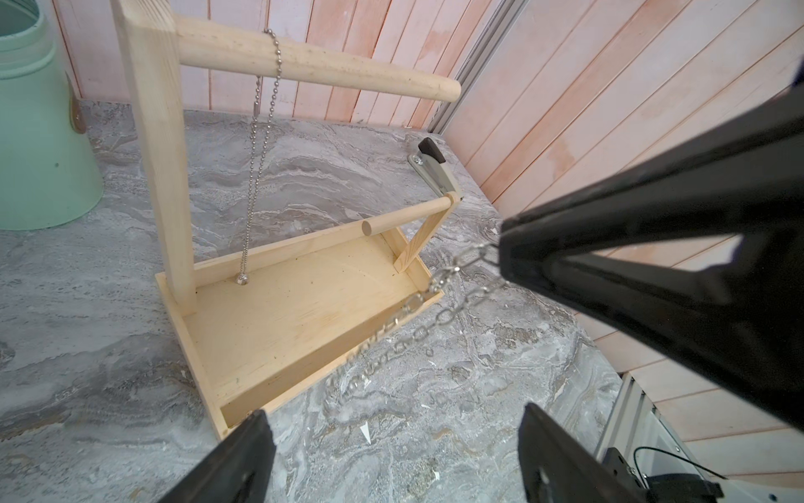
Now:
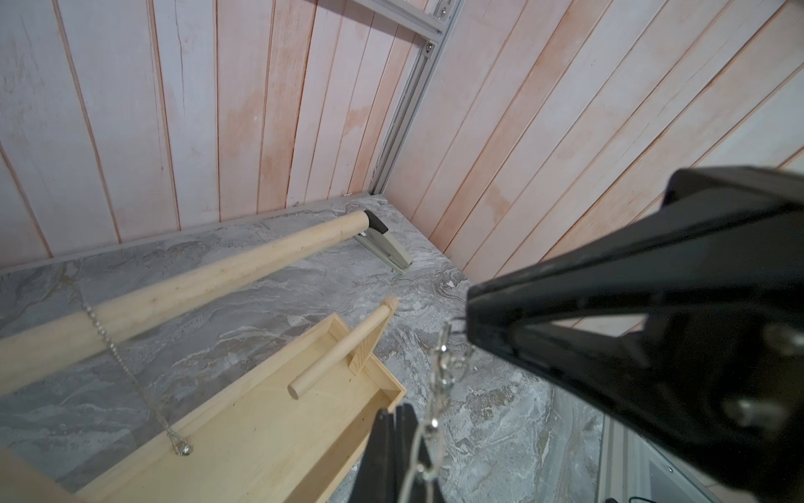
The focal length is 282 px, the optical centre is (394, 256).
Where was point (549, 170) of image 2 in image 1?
[628, 128]
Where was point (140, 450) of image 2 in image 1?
[227, 257]
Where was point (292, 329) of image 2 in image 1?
[348, 219]
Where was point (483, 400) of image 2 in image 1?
[508, 332]
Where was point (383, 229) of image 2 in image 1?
[441, 159]
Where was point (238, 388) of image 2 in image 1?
[304, 242]
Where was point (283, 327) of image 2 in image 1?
[340, 215]
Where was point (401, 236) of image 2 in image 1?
[454, 176]
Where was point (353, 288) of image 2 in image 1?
[404, 205]
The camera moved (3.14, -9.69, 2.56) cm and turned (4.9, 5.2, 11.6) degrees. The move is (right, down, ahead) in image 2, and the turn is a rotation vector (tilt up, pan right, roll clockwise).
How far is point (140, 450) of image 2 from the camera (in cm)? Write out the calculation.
Same point in image 1: (227, 257)
Lens distortion: small, but non-square pixels can throw off triangulation
Depth by eye ~ 24.7 cm
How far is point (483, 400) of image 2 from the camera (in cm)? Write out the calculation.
Same point in image 1: (508, 332)
Lens distortion: small, but non-square pixels can throw off triangulation
Depth by eye ~ 46.9 cm
